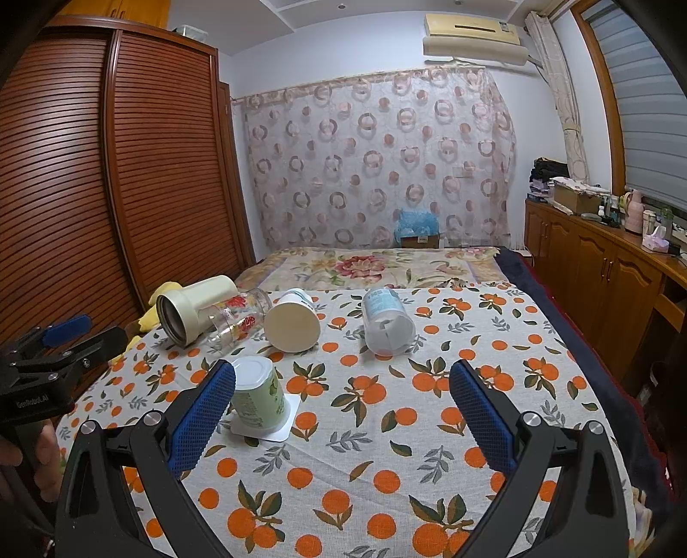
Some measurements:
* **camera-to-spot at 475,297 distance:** 40 centimetres
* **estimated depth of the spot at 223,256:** 131 centimetres
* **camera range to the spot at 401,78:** 159 centimetres
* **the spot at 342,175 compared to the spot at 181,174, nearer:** The spot at 181,174
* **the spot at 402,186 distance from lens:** 202 centimetres
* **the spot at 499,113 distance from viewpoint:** 150 centimetres
